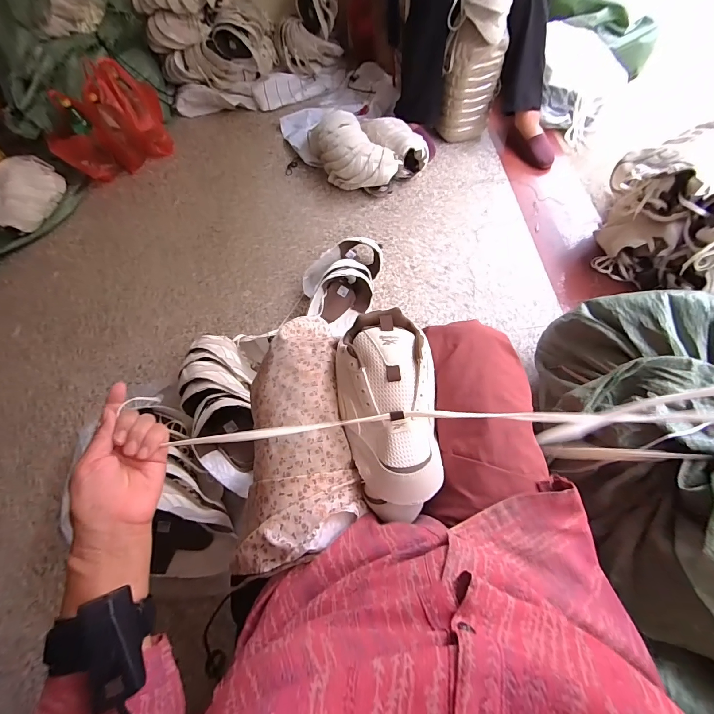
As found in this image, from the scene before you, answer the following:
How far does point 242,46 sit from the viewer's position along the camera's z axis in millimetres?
1453

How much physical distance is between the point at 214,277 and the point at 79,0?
44.74 inches

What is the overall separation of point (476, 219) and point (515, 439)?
91.3cm

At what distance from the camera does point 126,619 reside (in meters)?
0.26

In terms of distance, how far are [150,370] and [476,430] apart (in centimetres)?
89.3

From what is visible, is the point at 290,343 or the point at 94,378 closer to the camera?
the point at 290,343

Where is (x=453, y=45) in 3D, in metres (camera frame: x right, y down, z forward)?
(0.288, -0.931, 1.035)

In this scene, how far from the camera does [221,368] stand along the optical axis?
0.81 m

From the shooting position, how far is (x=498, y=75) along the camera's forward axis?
109.9 cm

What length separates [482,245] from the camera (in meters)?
1.05

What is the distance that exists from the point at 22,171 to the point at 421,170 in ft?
4.51

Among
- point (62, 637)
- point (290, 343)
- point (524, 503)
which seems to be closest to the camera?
point (62, 637)

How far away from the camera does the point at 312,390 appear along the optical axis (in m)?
0.42

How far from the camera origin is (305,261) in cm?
108.9

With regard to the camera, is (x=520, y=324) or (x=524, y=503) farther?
(x=520, y=324)

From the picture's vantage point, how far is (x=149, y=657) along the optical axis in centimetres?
28.6

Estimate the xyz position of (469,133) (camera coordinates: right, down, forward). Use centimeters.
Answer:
(40.6, -80.3, 124.8)

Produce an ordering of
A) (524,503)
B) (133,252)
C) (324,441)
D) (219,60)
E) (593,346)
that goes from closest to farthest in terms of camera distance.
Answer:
1. (524,503)
2. (324,441)
3. (593,346)
4. (133,252)
5. (219,60)

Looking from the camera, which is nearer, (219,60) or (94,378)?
(94,378)

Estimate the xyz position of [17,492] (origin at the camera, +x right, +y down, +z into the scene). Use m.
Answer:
(-0.797, 0.318, 0.813)

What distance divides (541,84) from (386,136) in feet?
1.69

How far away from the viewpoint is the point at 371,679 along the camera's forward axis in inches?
7.18

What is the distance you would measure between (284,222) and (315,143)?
1.051 ft
